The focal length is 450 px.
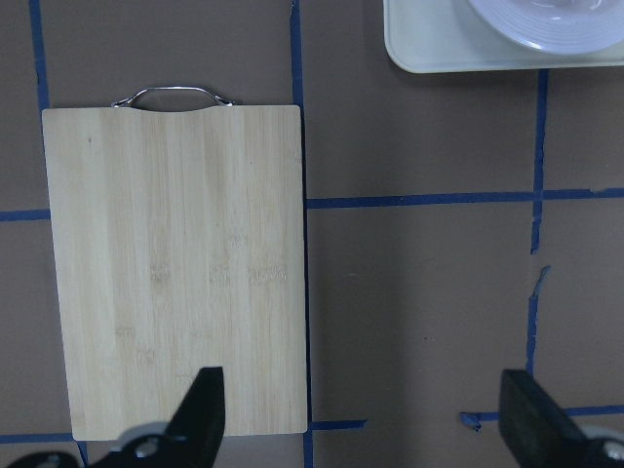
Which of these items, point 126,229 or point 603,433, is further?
point 603,433

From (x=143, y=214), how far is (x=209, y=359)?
0.16 metres

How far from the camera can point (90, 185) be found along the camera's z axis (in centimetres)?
42.6

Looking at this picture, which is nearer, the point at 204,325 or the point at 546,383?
the point at 204,325

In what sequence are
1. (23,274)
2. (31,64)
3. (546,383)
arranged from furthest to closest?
1. (546,383)
2. (23,274)
3. (31,64)

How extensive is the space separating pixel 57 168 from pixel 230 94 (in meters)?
0.18

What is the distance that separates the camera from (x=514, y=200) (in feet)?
1.48

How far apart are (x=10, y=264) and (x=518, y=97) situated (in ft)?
1.72

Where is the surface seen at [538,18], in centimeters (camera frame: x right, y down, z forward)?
(21.0, -20.4, 42.5)

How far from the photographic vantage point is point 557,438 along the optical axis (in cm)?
11.1

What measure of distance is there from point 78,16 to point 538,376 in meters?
0.58

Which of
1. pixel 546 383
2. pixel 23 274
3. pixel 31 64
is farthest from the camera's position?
pixel 546 383

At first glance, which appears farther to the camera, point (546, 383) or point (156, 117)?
point (546, 383)

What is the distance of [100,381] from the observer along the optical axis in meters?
0.46

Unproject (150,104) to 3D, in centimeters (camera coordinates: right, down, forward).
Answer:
(-15.7, -12.1, 42.6)

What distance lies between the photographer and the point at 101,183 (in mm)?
426

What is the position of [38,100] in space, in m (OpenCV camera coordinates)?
(-0.262, -0.125, 0.423)

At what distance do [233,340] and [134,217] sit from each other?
155 millimetres

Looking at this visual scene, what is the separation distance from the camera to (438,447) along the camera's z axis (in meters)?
0.49

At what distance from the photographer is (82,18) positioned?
1.359ft

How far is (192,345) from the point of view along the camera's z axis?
453 millimetres

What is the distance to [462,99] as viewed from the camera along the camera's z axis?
0.44 meters

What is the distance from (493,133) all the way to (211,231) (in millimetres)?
292
